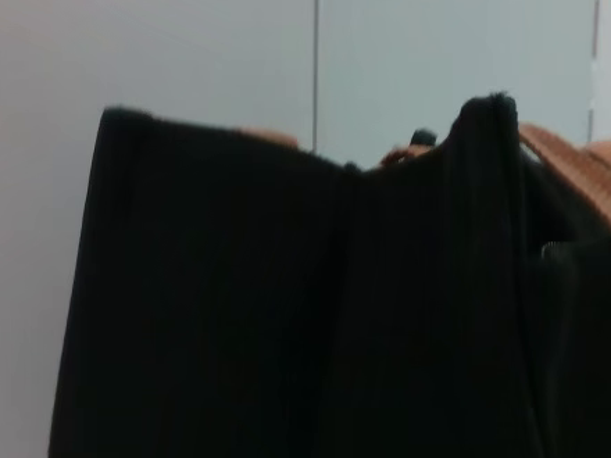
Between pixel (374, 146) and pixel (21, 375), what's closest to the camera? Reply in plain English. Pixel (21, 375), it seems.
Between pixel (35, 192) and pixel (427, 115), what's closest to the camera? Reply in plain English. Pixel (35, 192), it seems.
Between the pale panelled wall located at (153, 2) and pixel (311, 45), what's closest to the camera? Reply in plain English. The pale panelled wall located at (153, 2), it seems.
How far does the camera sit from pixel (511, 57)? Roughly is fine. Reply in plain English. Pixel (511, 57) sits about 767 millimetres away.
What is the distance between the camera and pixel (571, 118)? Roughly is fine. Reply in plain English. I'd say 856 millimetres.
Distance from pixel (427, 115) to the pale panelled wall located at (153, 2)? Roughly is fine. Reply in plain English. About 275 millimetres, straight-line.
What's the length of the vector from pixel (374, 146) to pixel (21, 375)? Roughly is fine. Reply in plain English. The distance is about 308 millimetres.
